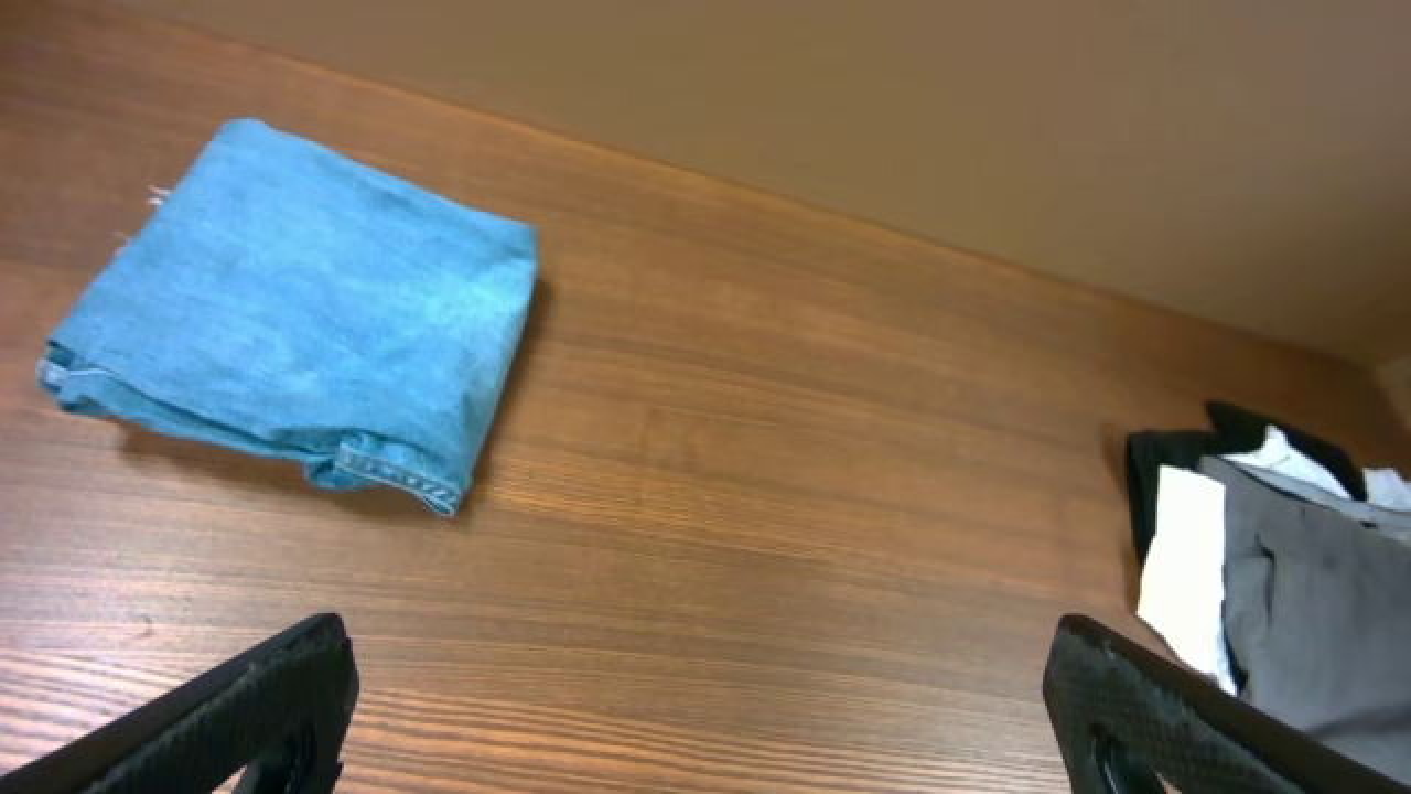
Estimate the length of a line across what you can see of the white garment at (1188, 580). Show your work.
Real size ~ 7.0 cm
Edge pixels: (1141, 583), (1222, 578)
Size in pixels = sqrt((1222 - 1141)**2 + (583 - 578)**2) = 81 px
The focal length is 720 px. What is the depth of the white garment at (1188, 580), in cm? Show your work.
Distance from the camera = focal length * real size / size in pixels = 720 * 7.0 / 81 = 62.2 cm
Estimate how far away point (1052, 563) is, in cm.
58.7
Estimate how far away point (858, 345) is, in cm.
64.6
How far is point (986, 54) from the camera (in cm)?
57.8
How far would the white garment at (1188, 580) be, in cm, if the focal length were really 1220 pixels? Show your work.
Distance from the camera = focal length * real size / size in pixels = 1220 * 7.0 / 81 = 105.4 cm
